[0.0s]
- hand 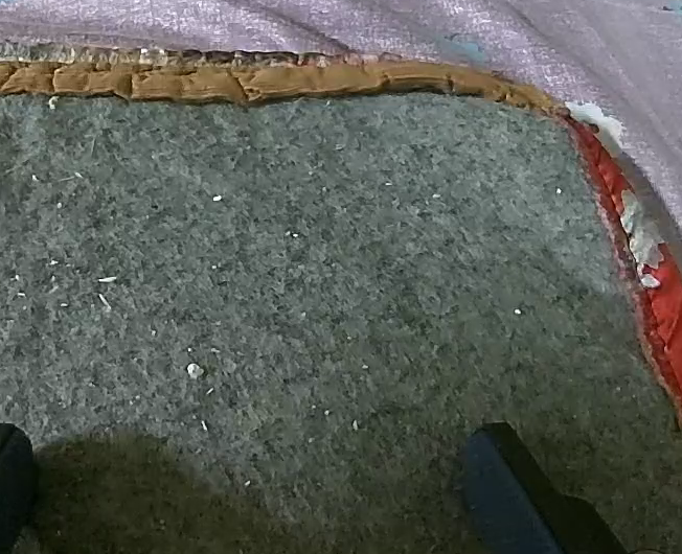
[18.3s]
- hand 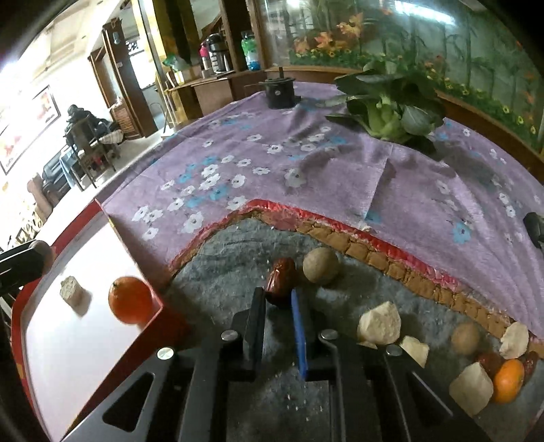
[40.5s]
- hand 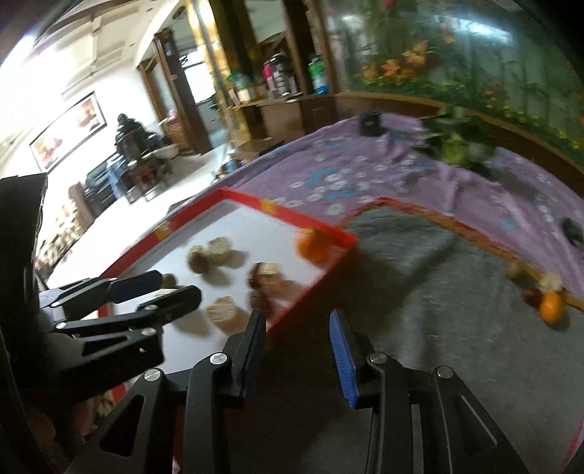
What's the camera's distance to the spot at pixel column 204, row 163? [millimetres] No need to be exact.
2873 mm.
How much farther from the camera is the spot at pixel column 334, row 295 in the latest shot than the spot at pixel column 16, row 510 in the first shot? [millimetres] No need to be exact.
102 mm.
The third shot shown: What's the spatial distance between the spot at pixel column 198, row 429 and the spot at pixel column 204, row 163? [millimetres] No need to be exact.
3419 mm.
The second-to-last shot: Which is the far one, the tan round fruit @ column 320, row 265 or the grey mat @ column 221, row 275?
The grey mat.
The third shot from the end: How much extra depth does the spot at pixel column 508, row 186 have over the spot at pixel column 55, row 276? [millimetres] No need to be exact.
26 mm.
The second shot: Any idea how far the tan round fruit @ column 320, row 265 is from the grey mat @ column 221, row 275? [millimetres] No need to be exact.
69 mm.
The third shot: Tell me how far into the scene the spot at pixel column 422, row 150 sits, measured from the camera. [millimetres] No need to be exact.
371 mm.
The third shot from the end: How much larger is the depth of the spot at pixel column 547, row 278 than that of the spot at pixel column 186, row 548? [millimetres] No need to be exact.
43 mm.
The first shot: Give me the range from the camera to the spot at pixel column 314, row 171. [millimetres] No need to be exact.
160 mm.
